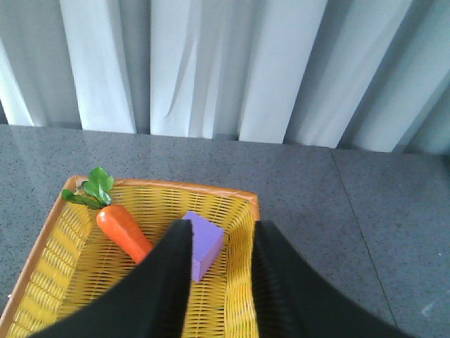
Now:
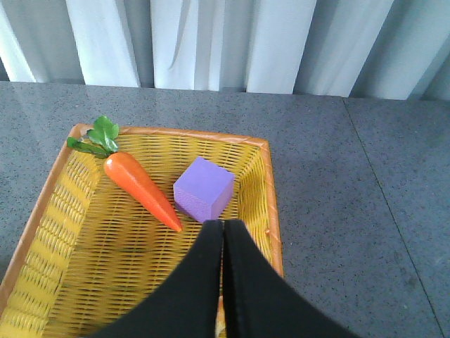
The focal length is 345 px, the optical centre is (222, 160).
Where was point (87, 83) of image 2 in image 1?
[84, 128]
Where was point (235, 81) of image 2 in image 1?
[229, 128]
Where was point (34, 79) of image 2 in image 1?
[32, 123]
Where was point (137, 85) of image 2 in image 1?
[133, 131]
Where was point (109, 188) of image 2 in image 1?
[100, 239]
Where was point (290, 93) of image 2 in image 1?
[280, 142]
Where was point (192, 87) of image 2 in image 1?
[186, 134]
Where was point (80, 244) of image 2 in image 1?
[68, 298]
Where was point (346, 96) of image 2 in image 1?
[334, 147]
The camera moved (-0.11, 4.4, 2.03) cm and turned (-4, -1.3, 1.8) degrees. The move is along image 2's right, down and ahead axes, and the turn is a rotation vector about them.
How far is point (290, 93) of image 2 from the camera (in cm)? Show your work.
Same point in image 1: (280, 142)
Lens distortion: small
With the camera's turn undone = (280, 142) rotated by (4, 1.3, -1.8) degrees = (287, 116)
Shift in y = 116 − 93 = 23 px
Pixels from centre = 116 − 160 = -44 px
Depth = (focal length × move down − pixels from centre × move ahead) / shift = (345 × 4.4 − (-44) × 2.03) / 23 = (1518 − (-89.32)) / 23 = 1607.32 / 23 = 69.9 cm
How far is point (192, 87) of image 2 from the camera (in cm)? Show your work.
Same point in image 1: (186, 134)
Lens distortion: small
With the camera's turn undone = (186, 134) rotated by (4, 1.3, -1.8) degrees = (192, 111)
Shift in y = 111 − 87 = 24 px
Pixels from centre = 111 − 160 = -49 px
Depth = (focal length × move down − pixels from centre × move ahead) / shift = (345 × 4.4 − (-49) × 2.03) / 24 = (1518 − (-99.47)) / 24 = 1617.47 / 24 = 67.4 cm
